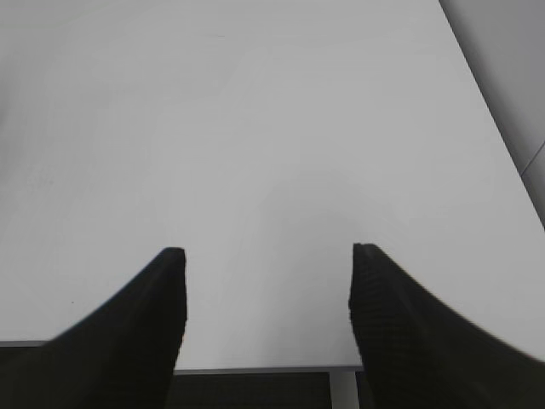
**Question:** Is the surface at (325,83) nearer than 300 mm to the camera or not?
**Answer:** no

**Question:** From where this photo was taken, how far away is the surface at (81,177)?
**Answer:** 443 mm

**Question:** More than 320 mm between the camera and the surface at (26,225)?
**Answer:** yes

**Question:** Is the separation between the surface at (108,79) and the camera under 300 mm?
**Answer:** no

**Question:** What's the distance to the surface at (235,222) from the camera position?
**Answer:** 413 mm

**Question:** Estimate the distance between the camera and the surface at (322,216).
**Answer:** 419 mm

**Question:** Say whether the surface at (48,100) is located less than 400 mm from the camera that shot this.
**Answer:** no

